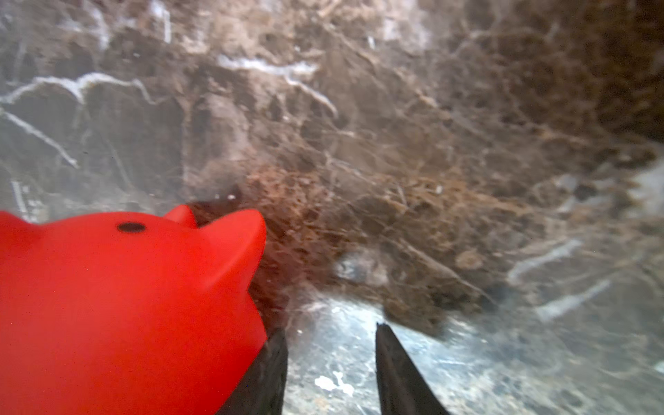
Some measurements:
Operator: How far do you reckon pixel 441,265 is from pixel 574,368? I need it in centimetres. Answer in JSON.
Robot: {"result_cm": 5.7}
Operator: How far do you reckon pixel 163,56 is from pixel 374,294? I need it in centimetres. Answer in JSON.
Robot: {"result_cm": 14.7}
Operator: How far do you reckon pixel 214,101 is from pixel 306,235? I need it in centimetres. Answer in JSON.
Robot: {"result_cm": 7.4}
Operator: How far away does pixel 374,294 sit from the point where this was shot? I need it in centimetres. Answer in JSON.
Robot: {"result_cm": 10.4}
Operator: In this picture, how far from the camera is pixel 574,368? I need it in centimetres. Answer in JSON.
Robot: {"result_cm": 8.5}
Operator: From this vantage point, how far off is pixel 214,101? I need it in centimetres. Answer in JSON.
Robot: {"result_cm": 11.0}
